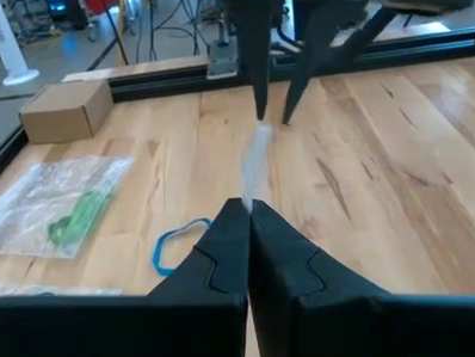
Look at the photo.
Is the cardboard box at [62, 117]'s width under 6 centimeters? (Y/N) N
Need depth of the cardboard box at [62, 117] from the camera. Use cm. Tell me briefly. The depth is 55.8 centimeters.
